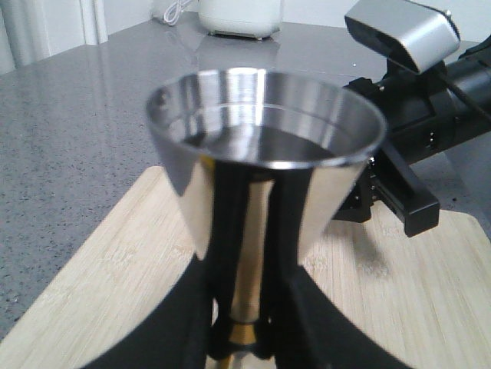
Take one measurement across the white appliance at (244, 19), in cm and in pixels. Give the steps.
Actual size ≈ 19.9 cm
Edge pixels: (200, 19), (281, 19)
Size in the image = 281 − 200 = 81 px
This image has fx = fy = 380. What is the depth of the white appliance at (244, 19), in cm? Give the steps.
Depth = focal length × actual size ÷ size in the image = 380 × 19.9 ÷ 81 = 93.4 cm
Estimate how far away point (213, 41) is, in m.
0.885
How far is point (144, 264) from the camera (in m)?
0.233
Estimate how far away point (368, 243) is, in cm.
26.8
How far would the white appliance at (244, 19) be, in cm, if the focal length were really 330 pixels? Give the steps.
Depth = focal length × actual size ÷ size in the image = 330 × 19.9 ÷ 81 = 81.1 cm
